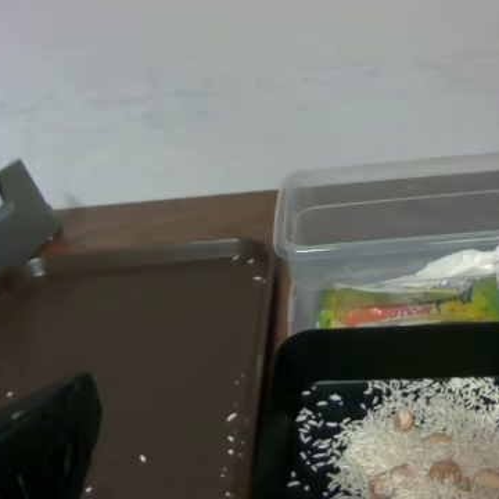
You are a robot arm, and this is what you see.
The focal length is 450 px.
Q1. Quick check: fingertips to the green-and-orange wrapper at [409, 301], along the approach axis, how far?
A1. 20.6cm.

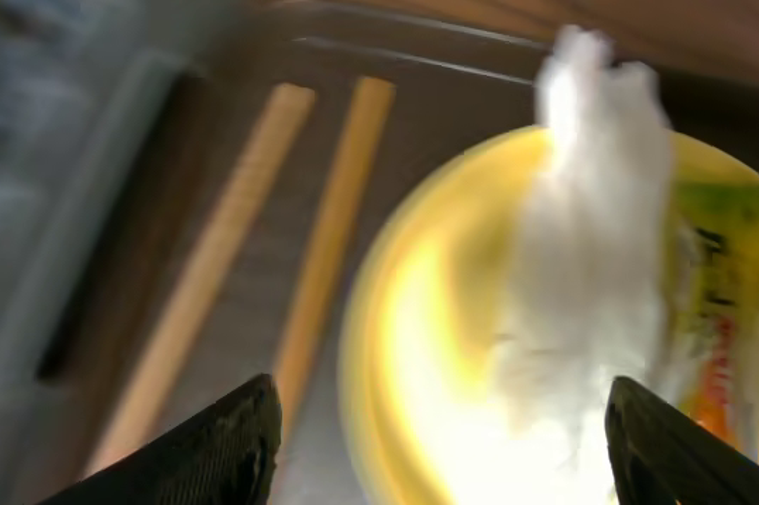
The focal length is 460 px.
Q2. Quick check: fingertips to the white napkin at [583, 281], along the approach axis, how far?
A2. 8.3cm.

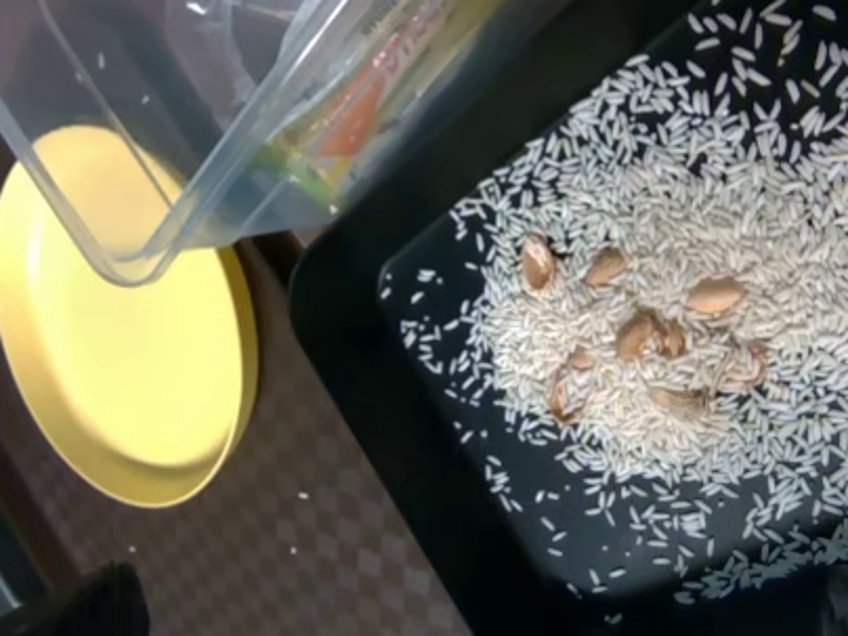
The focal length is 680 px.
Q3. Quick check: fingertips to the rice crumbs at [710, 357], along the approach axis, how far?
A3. 12.5cm.

